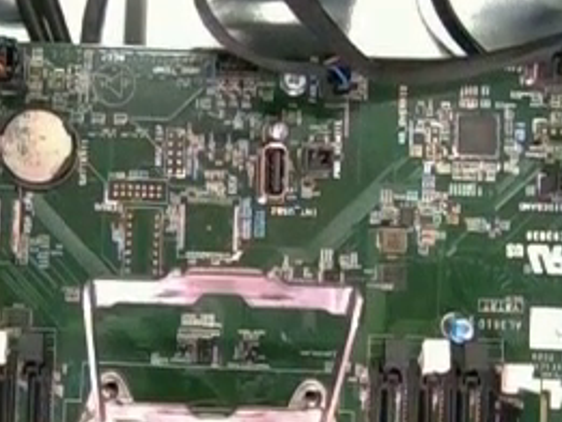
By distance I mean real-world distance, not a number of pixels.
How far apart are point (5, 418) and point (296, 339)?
0.08 meters

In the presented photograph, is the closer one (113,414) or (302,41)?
(113,414)

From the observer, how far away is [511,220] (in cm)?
24.7

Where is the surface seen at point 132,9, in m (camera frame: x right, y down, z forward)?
(-0.045, -0.061, 0.254)

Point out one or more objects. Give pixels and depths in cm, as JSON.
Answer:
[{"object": "circuit board", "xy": [190, 237], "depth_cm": 23.7}]

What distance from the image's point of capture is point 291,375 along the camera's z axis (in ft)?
0.78

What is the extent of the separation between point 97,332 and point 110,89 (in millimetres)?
68

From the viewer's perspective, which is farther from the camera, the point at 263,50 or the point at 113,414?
the point at 263,50

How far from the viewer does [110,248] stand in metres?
0.23

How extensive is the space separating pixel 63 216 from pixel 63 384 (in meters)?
0.05

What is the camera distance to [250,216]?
23.9 cm

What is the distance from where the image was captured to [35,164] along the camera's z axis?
227 millimetres

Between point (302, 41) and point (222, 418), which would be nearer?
point (222, 418)

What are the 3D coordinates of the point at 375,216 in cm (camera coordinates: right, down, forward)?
(2.6, 0.2, 24.3)

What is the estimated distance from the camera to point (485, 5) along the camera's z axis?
0.865 feet

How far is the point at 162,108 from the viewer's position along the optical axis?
9.39 inches

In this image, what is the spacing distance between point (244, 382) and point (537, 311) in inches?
3.29

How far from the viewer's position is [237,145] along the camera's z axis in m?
0.24
